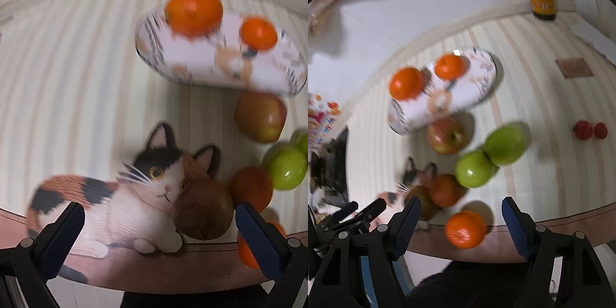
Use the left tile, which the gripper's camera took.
### Estimate the camera's range to the brown fruit near (203, 210).
I'd say 6.3 inches.

### Which of these is closer to the viewer: the reddish fruit near (250, 187) or the patterned oval plate near (272, 77)?
Should be the reddish fruit.

### From where this photo was taken, how far away is the red apple near (260, 117)?
6.7 inches, roughly.

### How far is the point at (231, 191) from where the picture was taken?
It's about 7.1 inches away.

### The point at (162, 102) is how far from the camera?
Around 9.1 inches.

### Along the viewing direction, how far away is the point at (165, 244)?
Looks like 8.2 inches.

### I'd like the distance from the camera to the point at (252, 272).
It's 7.8 inches away.

